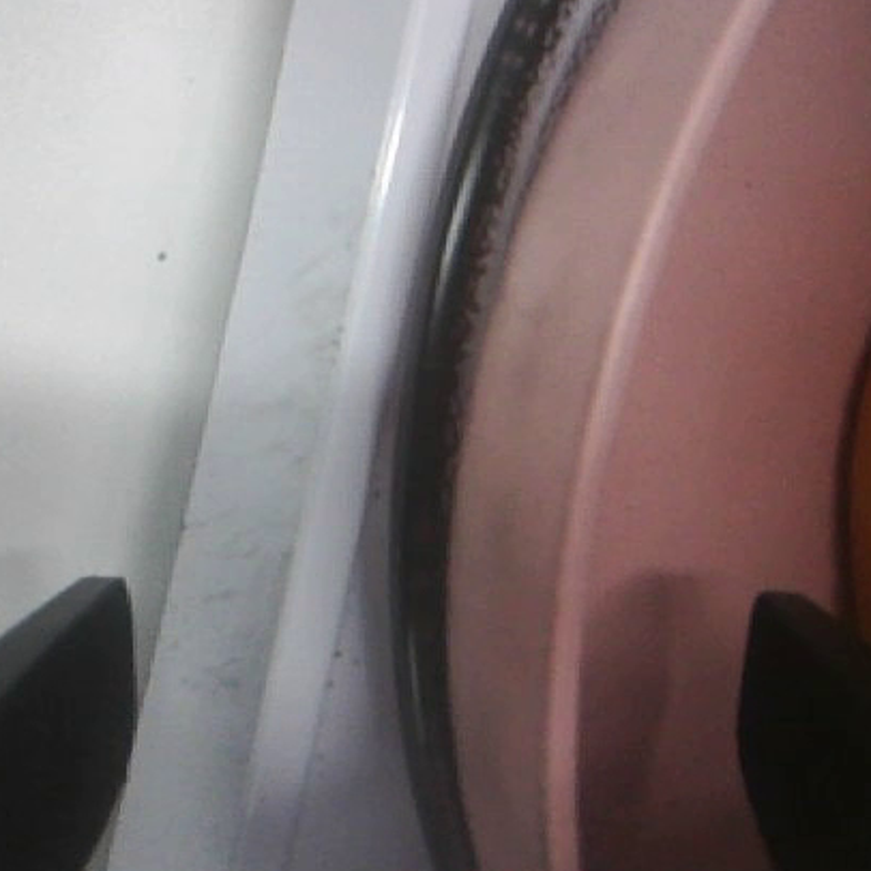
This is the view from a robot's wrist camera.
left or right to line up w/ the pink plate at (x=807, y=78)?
Right, that's it.
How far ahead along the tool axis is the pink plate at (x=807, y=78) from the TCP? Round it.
The pink plate at (x=807, y=78): 4 cm.
